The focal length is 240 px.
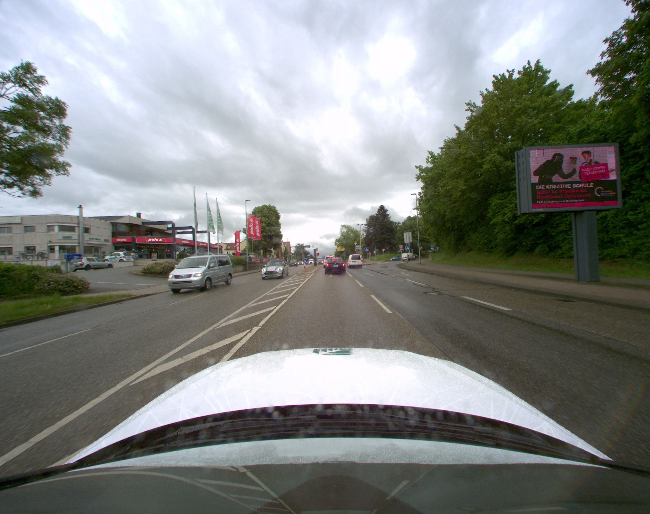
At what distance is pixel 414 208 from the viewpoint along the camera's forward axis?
32.4 metres

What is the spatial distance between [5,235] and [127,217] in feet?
47.1

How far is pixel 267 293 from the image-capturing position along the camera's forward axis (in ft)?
35.3

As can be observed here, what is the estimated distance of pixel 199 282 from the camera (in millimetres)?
12949

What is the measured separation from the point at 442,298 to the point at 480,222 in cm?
2403

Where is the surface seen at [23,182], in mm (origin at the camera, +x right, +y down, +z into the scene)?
(-9642, -2268, 7653)

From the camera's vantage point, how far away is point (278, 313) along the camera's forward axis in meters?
6.67

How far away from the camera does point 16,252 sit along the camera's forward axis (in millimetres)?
33436

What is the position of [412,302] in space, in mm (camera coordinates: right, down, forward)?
(2664, 1484, 7808)

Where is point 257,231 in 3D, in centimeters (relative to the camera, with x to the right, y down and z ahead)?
(-1267, -425, 4298)

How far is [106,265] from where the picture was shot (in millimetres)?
27154

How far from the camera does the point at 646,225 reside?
38.7 ft

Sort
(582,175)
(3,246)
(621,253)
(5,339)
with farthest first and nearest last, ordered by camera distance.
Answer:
(3,246) > (621,253) > (582,175) > (5,339)

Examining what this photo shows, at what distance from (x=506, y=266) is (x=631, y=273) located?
750cm

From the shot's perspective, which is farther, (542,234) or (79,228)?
(79,228)

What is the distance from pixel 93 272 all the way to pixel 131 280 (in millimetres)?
8767

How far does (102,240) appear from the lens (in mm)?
39123

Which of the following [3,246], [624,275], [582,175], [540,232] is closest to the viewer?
[582,175]

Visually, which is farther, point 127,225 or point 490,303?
point 127,225

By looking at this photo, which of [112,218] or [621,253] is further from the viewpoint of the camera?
[112,218]

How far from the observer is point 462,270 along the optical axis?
18834 millimetres

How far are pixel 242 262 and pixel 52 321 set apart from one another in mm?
26274

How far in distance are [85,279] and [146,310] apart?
30.1 ft
